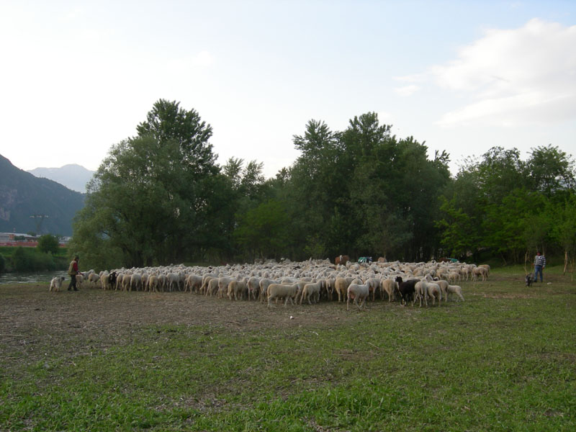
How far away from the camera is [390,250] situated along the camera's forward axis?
39.8 metres

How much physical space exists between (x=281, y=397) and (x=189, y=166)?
41.1 m

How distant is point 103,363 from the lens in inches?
293

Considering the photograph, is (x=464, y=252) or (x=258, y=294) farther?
(x=464, y=252)

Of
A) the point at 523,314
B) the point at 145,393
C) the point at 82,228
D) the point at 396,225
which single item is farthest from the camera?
the point at 396,225

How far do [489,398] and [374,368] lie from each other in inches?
72.4

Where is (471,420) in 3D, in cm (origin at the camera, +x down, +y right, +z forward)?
(239, 214, 508)

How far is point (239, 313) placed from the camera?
12.9 metres

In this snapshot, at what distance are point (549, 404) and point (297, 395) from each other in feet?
10.5

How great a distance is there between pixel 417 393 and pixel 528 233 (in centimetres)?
2661

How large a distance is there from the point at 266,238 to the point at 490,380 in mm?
34767

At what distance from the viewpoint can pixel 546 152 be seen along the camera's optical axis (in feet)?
142

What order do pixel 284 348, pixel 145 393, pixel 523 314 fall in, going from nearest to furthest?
1. pixel 145 393
2. pixel 284 348
3. pixel 523 314

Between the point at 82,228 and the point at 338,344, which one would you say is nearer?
the point at 338,344

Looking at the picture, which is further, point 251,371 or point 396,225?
point 396,225

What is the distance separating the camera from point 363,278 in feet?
55.7

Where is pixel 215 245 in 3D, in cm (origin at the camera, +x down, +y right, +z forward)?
(299, -723, 4359)

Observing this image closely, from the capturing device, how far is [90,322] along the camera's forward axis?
11.3 metres

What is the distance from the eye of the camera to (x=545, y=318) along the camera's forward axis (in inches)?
436

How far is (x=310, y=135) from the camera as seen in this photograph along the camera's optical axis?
145ft

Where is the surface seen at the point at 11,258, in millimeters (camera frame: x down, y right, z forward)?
(5053, -33213, 52344)

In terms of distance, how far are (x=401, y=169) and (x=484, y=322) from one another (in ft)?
110

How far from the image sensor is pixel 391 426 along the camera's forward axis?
4996 millimetres
